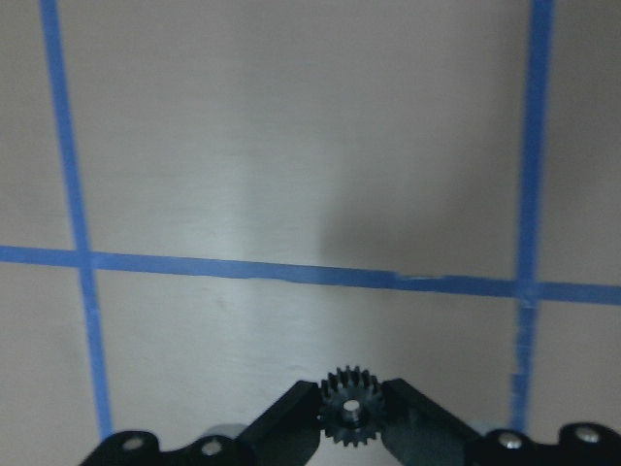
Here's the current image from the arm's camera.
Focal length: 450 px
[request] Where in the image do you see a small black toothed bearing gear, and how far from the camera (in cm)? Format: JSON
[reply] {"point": [352, 406], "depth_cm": 13.1}
